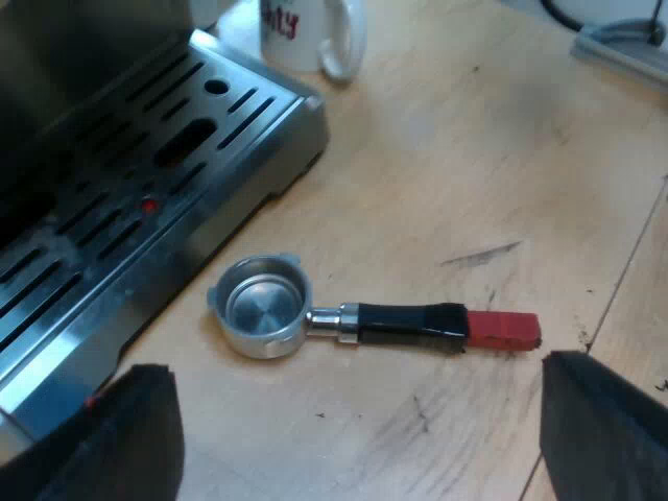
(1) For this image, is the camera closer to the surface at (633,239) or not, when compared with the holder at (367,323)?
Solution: nope
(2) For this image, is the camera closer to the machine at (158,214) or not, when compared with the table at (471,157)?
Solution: yep
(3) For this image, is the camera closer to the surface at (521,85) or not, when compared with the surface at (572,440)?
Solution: nope
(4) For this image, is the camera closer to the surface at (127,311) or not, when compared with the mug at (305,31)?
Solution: yep
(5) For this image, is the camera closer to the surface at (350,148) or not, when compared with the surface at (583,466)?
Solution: nope
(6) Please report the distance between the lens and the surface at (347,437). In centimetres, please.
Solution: approx. 37.5cm
